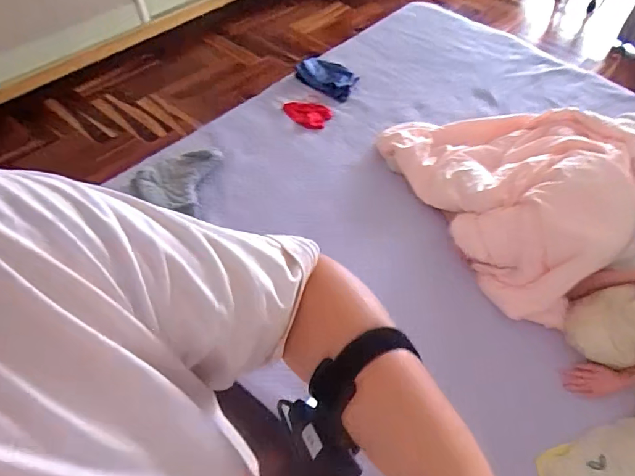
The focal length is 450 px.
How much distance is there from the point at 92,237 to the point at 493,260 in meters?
1.120

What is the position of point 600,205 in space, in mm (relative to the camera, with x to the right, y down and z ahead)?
(635, -74, 945)

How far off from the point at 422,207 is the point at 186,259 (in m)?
1.195

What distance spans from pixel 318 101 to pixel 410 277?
31.73 inches

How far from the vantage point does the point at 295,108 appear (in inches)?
68.27

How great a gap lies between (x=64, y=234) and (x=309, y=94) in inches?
66.35

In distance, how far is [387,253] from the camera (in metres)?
1.457

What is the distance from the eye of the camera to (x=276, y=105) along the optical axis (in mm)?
1756

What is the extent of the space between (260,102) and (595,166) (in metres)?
1.212

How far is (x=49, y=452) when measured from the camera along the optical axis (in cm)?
20.2

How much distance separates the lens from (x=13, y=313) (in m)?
0.198

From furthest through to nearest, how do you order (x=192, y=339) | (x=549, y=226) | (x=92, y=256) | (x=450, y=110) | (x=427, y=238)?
(x=450, y=110) > (x=427, y=238) > (x=549, y=226) > (x=192, y=339) > (x=92, y=256)

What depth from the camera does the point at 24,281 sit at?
0.202m

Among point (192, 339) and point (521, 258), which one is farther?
point (521, 258)

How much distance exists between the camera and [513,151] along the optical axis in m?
1.315

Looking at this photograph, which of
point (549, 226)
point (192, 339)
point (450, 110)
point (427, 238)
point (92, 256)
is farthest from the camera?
point (450, 110)

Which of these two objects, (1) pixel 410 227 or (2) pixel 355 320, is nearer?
(2) pixel 355 320

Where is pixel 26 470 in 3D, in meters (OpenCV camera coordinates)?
(-0.114, 0.093, 0.190)

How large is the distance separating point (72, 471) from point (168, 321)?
0.283ft

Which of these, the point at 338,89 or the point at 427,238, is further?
the point at 338,89

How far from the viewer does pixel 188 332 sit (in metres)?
0.279

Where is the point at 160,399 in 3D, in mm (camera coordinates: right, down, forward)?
(-81, 86, 247)

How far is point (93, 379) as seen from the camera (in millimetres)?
219
